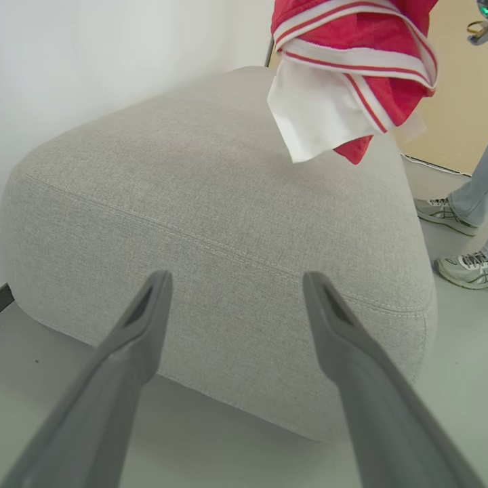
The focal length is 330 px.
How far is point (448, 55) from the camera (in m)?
1.446
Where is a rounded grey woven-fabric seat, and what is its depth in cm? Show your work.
Position in the image: (217, 204)
Edges: (39, 146), (437, 318)
Span in the image = sqrt((437 - 39)**2 + (318 - 146)**2) = 434 px
Physical span ~ 49.9 cm
Distance from the camera = focal length * physical span / span in the image = 330 * 49.9 / 434 = 37.9 cm
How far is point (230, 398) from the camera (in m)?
0.417
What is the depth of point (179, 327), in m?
0.366
